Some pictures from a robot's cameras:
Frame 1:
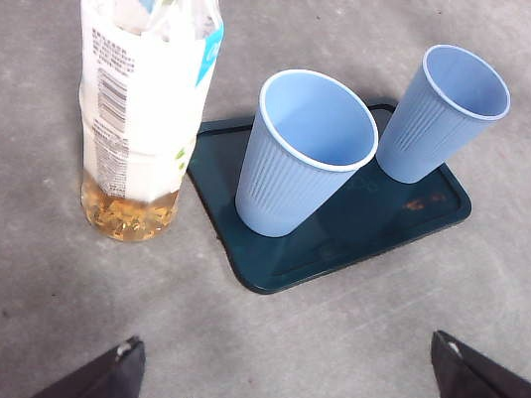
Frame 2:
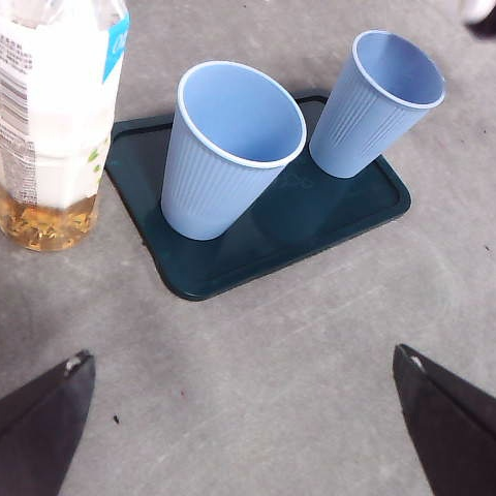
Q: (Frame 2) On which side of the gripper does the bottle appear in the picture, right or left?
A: Left.
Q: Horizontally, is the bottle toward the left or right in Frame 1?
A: Left.
